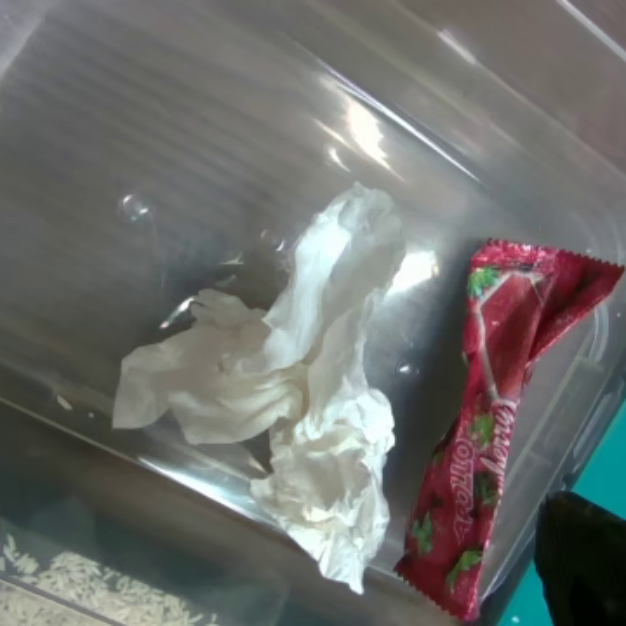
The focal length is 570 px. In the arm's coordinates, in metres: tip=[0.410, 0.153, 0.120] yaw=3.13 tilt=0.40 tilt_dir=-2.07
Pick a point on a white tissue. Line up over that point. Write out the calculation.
White tissue: pixel (258, 372)
Spot straight below the gripper: (214, 395)
Error right in the image ≈ 0.012 m
Error up in the image ≈ 0.009 m
Image right, in the arm's axes = (cos(yaw), sin(yaw)) = (cos(3.13), sin(3.13)) = (-1.000, 0.012)
Image up, in the arm's axes = (-sin(yaw), cos(yaw)) = (-0.012, -1.000)
Move = error right × image right + error up × image up = 0.012 × (-1.000, 0.012) + 0.009 × (-0.012, -1.000) = (-0.012, -0.009) m
New position = tip + move = (0.410, 0.153) + (-0.012, -0.009) = (0.398, 0.144) m
Length of the move = √((-0.012)² + (-0.009)²) = 0.015 m
Lined up before moving (within 0.02 m)? 0.015 < 0.02, so yes
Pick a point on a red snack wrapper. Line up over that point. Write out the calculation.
Red snack wrapper: pixel (536, 286)
Spot straight below the gripper: (214, 395)
Error right in the image ≈ 0.126 m
Error up in the image ≈ 0.033 m
Image right, in the arm's axes = (cos(yaw), sin(yaw)) = (cos(3.13), sin(3.13)) = (-1.000, 0.012)
Image up, in the arm's axes = (-sin(yaw), cos(yaw)) = (-0.012, -1.000)
Move = error right × image right + error up × image up = 0.126 × (-1.000, 0.012) + 0.033 × (-0.012, -1.000) = (-0.126, -0.031) m
New position = tip + move = (0.410, 0.153) + (-0.126, -0.031) = (0.284, 0.122) m
Length of the move = √((-0.126)² + (-0.031)²) = 0.130 m
Lined up before moving (within 0.02 m)? 0.130 ≥ 0.02, so no
